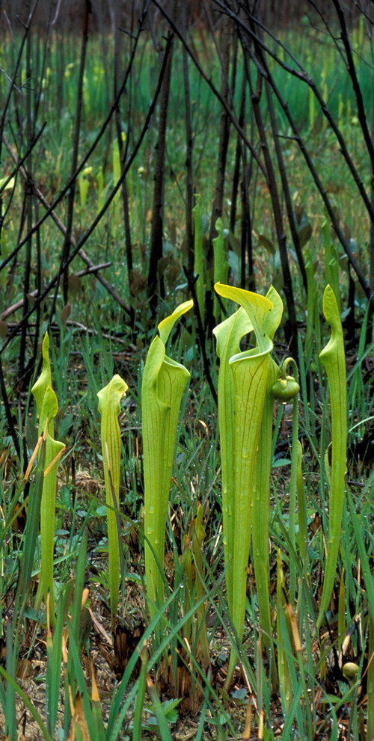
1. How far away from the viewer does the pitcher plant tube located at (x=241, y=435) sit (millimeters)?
Roughly 1443mm.
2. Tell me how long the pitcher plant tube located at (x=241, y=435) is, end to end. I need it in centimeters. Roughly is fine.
Roughly 53cm.
